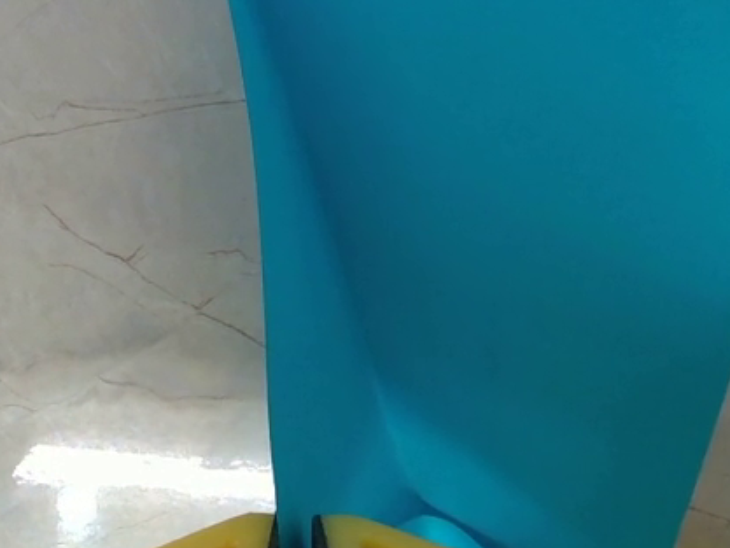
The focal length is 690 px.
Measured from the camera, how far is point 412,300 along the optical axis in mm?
124

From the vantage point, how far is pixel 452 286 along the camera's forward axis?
0.123 m

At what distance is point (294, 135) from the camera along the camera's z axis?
0.113 meters

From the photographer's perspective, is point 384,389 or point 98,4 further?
point 384,389

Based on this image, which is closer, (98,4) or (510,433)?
(98,4)

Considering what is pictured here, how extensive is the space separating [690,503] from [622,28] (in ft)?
0.306

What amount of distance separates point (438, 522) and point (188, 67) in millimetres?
96

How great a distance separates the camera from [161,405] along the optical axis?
12.1cm

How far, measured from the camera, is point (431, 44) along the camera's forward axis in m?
0.112

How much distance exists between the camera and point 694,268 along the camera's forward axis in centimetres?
13.1

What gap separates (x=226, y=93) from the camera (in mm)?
111

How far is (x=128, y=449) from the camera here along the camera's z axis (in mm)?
122

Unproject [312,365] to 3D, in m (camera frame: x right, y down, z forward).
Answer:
(-0.008, 0.014, 0.109)

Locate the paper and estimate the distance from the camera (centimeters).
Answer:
(513, 217), 12.1 centimeters

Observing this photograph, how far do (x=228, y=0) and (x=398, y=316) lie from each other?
0.197ft

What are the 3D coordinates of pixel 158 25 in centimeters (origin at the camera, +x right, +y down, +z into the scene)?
(-3.3, -4.0, 10.7)

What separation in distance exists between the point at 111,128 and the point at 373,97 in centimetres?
4.3
